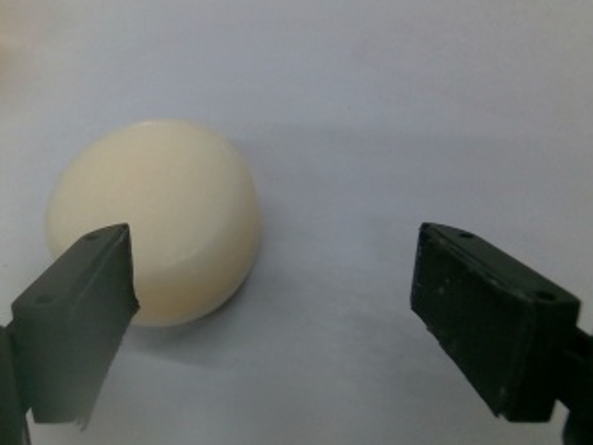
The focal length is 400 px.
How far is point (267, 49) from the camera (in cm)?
20.2
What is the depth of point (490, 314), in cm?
7.2
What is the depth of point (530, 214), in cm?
14.0
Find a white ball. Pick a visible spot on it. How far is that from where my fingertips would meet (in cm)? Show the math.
Where the fingertips would meet: at (270, 245), depth ≈ 11.2 cm
White ball: at (162, 178), depth ≈ 12.4 cm
Forward = object depth - fingertip depth = 12.4 - 11.2 = 1.2 cm
Right of the fingertips ≈ -3.2 cm
Down from the fingertips ≈ -2.0 cm
Straight-line distance = sqrt(forward^2 + right^2 + down^2) = sqrt(1.2^2 + (-3.2)^2 + (-2.0)^2) = 4.0 cm
